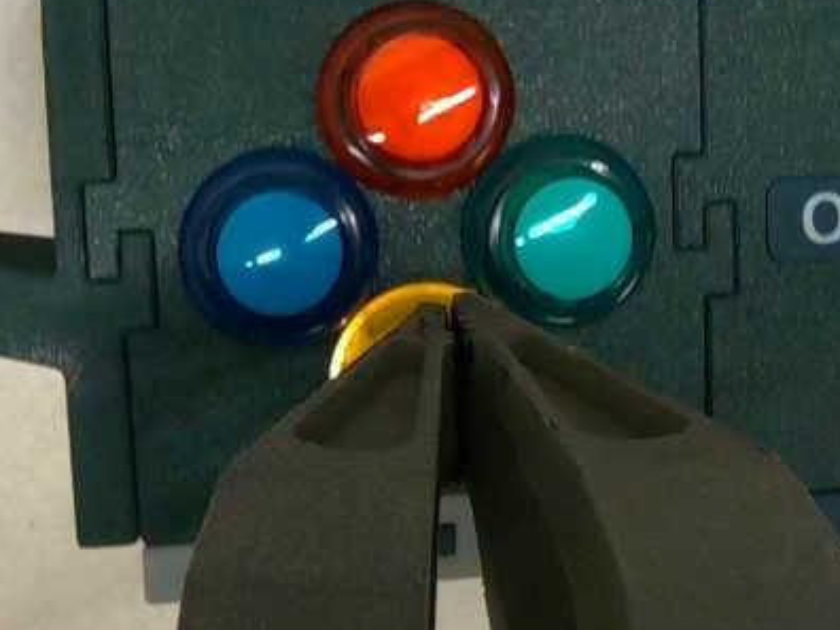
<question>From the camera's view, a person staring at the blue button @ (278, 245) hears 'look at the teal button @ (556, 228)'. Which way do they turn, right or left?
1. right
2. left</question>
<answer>1</answer>
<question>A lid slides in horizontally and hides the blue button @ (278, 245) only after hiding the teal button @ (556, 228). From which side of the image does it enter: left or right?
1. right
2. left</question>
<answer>1</answer>
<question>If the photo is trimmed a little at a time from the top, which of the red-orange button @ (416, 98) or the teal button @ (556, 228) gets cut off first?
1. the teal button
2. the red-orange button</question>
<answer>2</answer>
